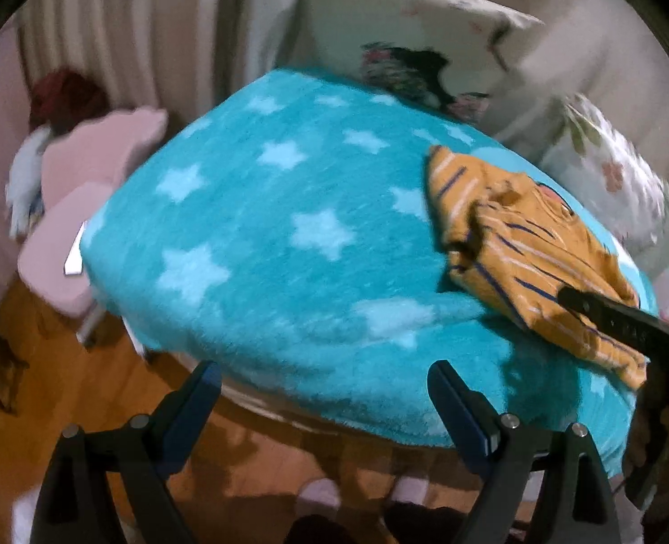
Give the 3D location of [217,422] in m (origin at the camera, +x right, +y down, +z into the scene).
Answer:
(-0.373, 0.478, 0.728)

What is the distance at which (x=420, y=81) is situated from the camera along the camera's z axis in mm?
376

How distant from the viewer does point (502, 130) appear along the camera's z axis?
0.465 metres

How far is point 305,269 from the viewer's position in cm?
21.0

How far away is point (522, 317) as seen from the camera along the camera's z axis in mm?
193

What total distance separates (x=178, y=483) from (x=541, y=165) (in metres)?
1.335

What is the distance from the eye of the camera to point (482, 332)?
0.210 meters

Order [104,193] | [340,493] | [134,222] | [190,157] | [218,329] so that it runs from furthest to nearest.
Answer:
[340,493], [104,193], [190,157], [134,222], [218,329]

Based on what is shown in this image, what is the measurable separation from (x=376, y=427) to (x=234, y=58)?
2.146 ft

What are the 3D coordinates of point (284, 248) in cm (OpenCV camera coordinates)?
(-3.9, -1.9, 21.7)

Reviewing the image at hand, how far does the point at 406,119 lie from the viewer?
1.256 feet

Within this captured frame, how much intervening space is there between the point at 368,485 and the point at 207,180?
0.943 meters

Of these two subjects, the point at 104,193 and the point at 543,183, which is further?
the point at 104,193

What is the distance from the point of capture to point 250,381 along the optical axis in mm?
210

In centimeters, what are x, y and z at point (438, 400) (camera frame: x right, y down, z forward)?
(4.0, 4.8, 9.2)

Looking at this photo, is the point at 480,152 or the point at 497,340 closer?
the point at 497,340

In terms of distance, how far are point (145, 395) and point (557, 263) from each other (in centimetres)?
111.6

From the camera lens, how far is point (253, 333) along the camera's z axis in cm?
17.5

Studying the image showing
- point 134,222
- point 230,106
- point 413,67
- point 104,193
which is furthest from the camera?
point 104,193

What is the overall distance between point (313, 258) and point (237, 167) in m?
0.133

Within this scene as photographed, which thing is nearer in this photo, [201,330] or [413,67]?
[201,330]

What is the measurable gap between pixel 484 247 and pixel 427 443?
17.9 centimetres

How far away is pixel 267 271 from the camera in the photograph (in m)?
0.202
